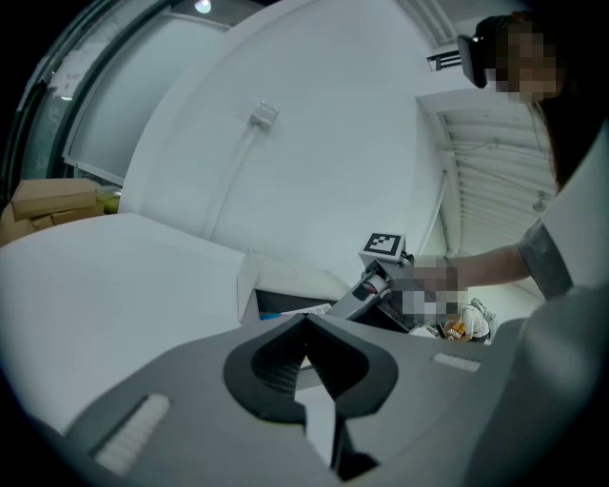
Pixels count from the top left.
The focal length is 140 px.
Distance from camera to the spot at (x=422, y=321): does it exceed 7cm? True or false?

true

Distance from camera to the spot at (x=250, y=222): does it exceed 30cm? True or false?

true

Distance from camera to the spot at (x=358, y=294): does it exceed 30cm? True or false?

false

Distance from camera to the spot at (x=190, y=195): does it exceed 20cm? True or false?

true

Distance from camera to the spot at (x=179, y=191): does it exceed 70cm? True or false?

false

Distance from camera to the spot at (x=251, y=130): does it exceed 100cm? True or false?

false

